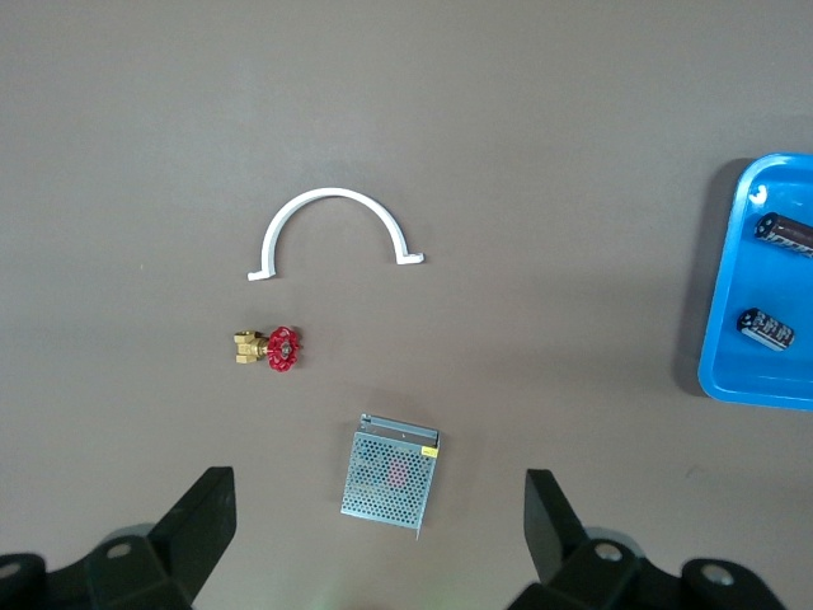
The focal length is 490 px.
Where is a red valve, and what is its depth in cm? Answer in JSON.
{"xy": [283, 342], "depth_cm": 56.2}
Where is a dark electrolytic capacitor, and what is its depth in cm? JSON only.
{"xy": [755, 323], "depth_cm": 51.6}
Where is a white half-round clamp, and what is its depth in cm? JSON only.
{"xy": [320, 193], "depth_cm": 54.1}
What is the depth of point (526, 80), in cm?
51.9
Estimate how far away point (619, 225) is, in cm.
53.9
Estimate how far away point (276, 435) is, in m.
0.62
